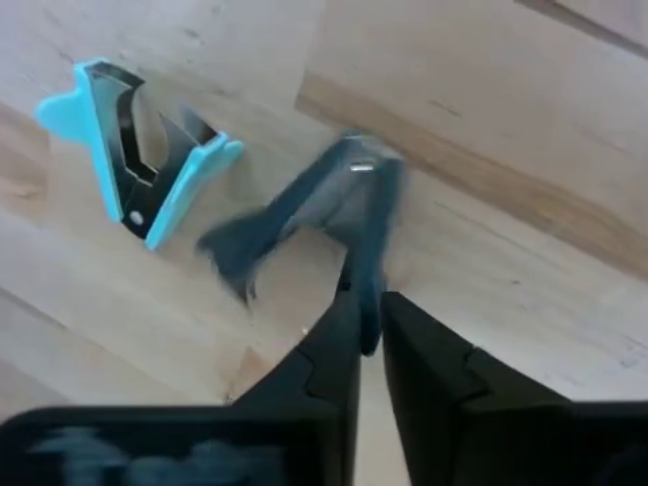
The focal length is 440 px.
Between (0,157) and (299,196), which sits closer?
(299,196)

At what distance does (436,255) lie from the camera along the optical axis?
0.410ft

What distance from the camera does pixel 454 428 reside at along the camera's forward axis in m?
0.06

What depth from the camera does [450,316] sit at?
13.1cm

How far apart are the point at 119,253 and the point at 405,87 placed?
12.1 centimetres

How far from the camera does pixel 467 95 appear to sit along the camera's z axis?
106 mm

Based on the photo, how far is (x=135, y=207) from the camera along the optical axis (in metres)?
0.14

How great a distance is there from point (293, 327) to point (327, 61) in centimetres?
8.7

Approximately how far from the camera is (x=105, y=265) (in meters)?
0.17

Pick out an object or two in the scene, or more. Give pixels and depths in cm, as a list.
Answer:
- dark staple remover (315, 223): 12.1 cm

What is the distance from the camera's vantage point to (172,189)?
0.399 feet

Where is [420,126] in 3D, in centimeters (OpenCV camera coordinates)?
(2.5, -3.0, 11.3)

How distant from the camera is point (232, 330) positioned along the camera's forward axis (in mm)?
164

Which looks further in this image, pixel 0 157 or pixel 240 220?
pixel 0 157

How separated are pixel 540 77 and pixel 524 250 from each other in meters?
0.04

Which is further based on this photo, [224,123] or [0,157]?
[0,157]

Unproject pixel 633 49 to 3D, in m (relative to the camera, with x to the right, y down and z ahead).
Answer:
(0.067, -0.042, 0.091)
